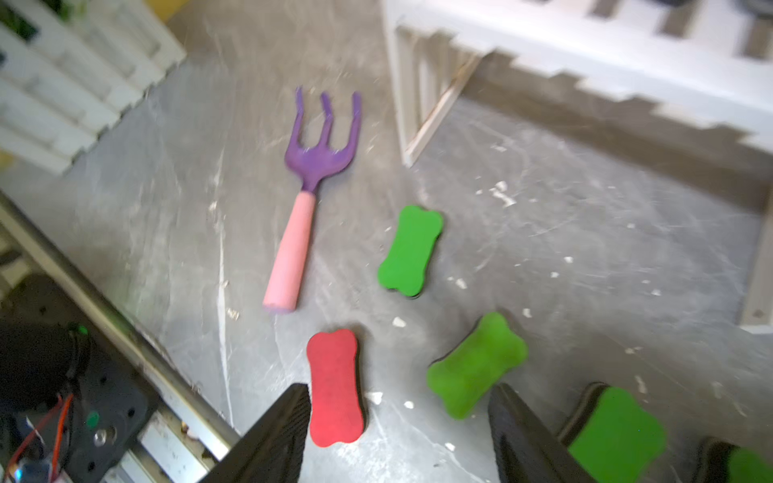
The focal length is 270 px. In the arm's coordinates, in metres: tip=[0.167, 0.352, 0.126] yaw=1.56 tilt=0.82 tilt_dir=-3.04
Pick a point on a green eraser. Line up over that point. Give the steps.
Green eraser: pixel (460, 378)
Spot straight below the gripper: (414, 371)
Gap right in the picture ≈ 0.033 m
Gap up in the picture ≈ -0.002 m
Picture right, in the arm's axes = (cos(yaw), sin(yaw)) = (cos(1.56), sin(1.56)) = (0.011, 1.000)
Picture up, in the arm's axes = (-sin(yaw), cos(yaw)) = (-1.000, 0.011)
Move = gap right × picture right + gap up × picture up = 0.033 × (0.011, 1.000) + (-0.002) × (-1.000, 0.011) = (0.002, 0.033) m
Target = tip + move = (0.167, 0.352) + (0.002, 0.033) = (0.169, 0.385) m
Length of the move = √(0.002² + 0.033²) = 0.033 m
Lined up already (within 0.02 m)? 0.033 ≥ 0.02, so no
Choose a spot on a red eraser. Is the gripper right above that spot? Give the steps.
Red eraser: pixel (336, 425)
Spot straight below the gripper: (414, 371)
Gap right in the picture ≈ -0.054 m
Gap up in the picture ≈ -0.032 m
Picture right, in the arm's axes = (cos(yaw), sin(yaw)) = (cos(1.56), sin(1.56)) = (0.011, 1.000)
Picture up, in the arm's axes = (-sin(yaw), cos(yaw)) = (-1.000, 0.011)
Move = gap right × picture right + gap up × picture up = -0.054 × (0.011, 1.000) + (-0.032) × (-1.000, 0.011) = (0.031, -0.054) m
Target = tip + move = (0.167, 0.352) + (0.031, -0.054) = (0.198, 0.298) m
Length of the move = √(0.031² + (-0.054)²) = 0.062 m
Lined up (within 0.02 m)? 0.062 ≥ 0.02, so no
